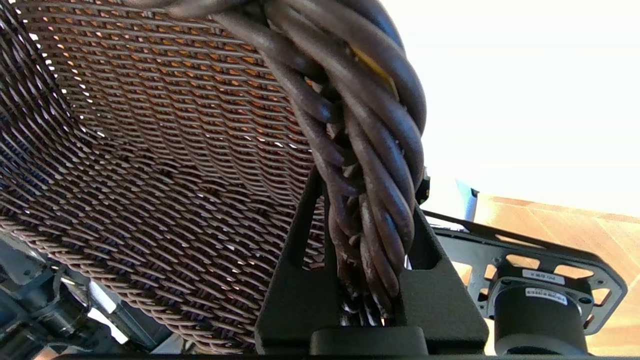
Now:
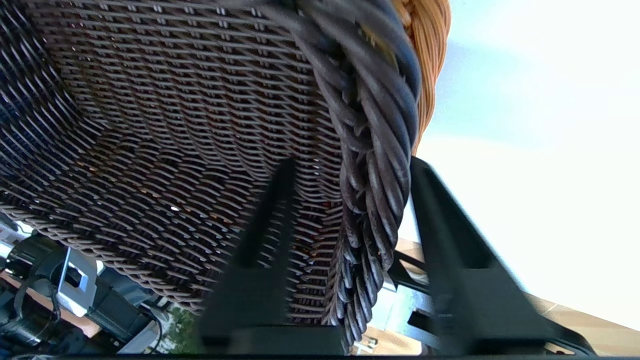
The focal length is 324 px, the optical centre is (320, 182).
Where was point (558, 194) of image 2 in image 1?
[539, 102]
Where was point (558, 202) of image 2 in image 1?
[541, 111]
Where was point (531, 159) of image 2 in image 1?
[506, 71]
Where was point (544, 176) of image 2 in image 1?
[521, 86]
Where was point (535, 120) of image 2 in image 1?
[500, 31]
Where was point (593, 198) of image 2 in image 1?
[571, 99]
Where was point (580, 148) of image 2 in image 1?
[545, 49]
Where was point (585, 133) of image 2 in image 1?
[545, 34]
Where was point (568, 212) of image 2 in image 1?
[553, 121]
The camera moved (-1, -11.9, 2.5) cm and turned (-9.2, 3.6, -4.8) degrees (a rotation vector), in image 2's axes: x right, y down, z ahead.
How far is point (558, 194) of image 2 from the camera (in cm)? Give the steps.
Match in image 1: (539, 102)
Lens distortion: small
Corrected for the turn = (539, 102) rotated by (9.2, -3.6, 4.8) degrees = (528, 67)
Disparity in y = 67 - 194 = -127 px
Pixels from centre = 67 - 182 = -115 px
Depth = (focal length * move down - pixels from centre * move ahead) / disparity = (324 * (-11.9) - (-115) * 2.5) / (-127) = (-3855.6 - (-287.5)) / (-127) = -3568.1 / (-127) = 28.1 cm
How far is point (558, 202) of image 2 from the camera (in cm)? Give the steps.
Match in image 1: (541, 111)
Lens distortion: small
Corrected for the turn = (541, 111) rotated by (9.2, -3.6, 4.8) degrees = (528, 77)
Disparity in y = 77 - 202 = -125 px
Pixels from centre = 77 - 182 = -105 px
Depth = (focal length * move down - pixels from centre * move ahead) / disparity = (324 * (-11.9) - (-105) * 2.5) / (-125) = (-3855.6 - (-262.5)) / (-125) = -3593.1 / (-125) = 28.7 cm
